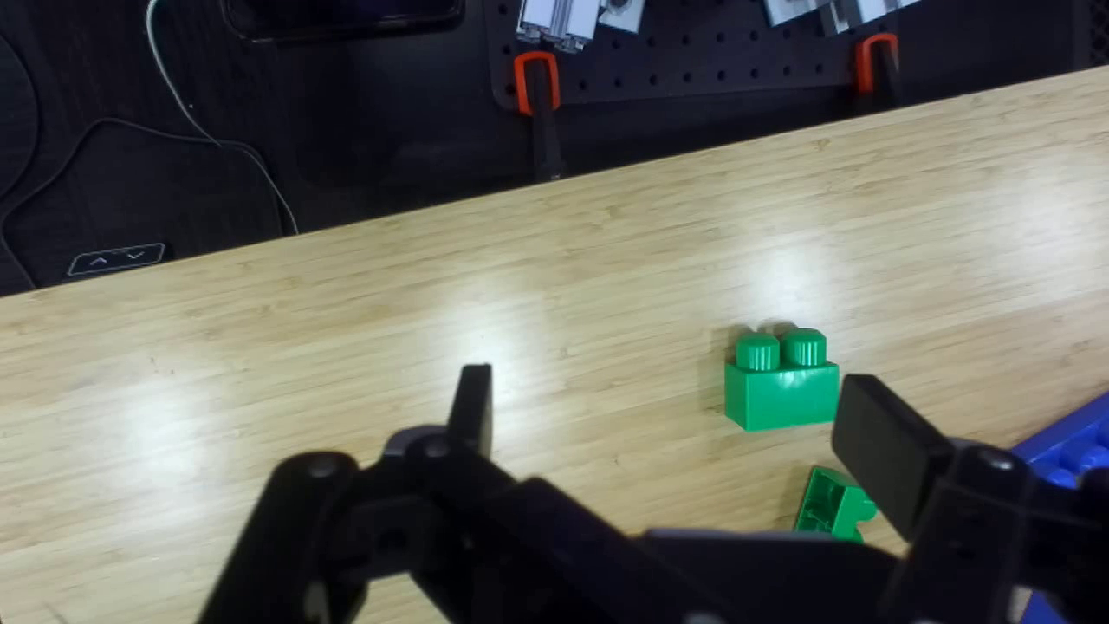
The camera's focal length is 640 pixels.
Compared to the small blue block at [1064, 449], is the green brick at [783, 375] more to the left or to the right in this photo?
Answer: Left
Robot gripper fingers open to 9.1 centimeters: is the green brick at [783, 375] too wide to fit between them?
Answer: No
